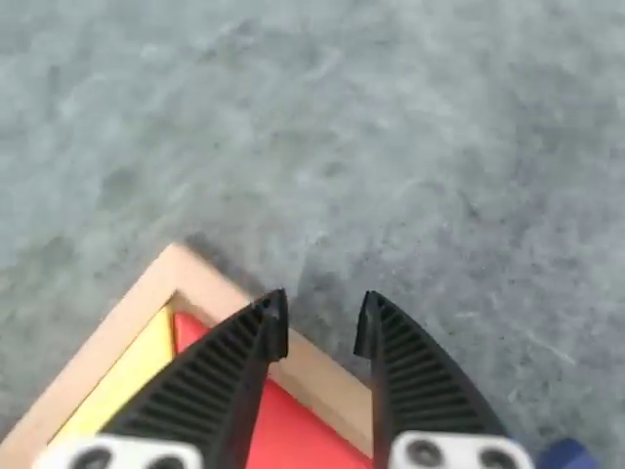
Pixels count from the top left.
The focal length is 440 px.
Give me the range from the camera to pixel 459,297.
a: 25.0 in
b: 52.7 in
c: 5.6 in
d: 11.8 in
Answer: c: 5.6 in
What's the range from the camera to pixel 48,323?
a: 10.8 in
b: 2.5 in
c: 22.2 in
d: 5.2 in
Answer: d: 5.2 in
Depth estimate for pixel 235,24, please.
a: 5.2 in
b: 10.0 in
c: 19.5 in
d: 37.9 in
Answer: a: 5.2 in
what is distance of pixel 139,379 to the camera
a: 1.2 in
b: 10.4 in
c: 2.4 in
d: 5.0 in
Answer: d: 5.0 in
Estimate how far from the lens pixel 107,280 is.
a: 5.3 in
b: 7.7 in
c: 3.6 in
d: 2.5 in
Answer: a: 5.3 in
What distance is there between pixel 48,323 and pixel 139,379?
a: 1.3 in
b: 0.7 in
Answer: a: 1.3 in
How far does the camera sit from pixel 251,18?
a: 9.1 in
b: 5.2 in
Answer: b: 5.2 in
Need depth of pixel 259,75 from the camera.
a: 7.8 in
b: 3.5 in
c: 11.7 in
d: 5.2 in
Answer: d: 5.2 in
